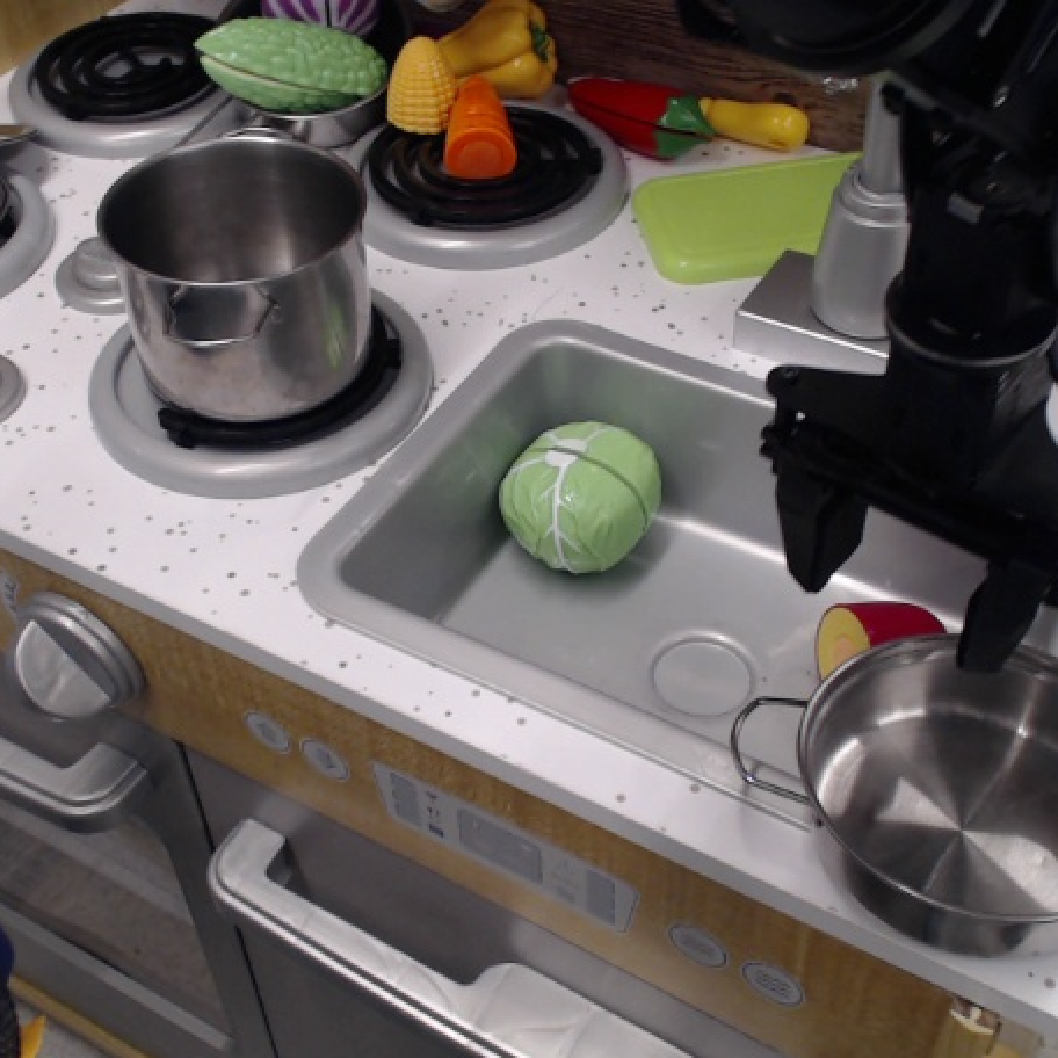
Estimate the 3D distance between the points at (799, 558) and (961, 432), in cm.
7.9
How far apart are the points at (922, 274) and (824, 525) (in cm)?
9.5
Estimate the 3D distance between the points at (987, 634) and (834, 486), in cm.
5.7
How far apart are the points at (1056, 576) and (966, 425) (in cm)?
5.2
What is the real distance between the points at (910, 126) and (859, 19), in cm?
9.8
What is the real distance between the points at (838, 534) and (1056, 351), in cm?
8.4
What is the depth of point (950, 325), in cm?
32.9
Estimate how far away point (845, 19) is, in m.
0.217
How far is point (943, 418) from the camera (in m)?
0.348
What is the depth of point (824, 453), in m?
0.389
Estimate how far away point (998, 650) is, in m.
0.383
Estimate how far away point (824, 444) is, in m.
0.389
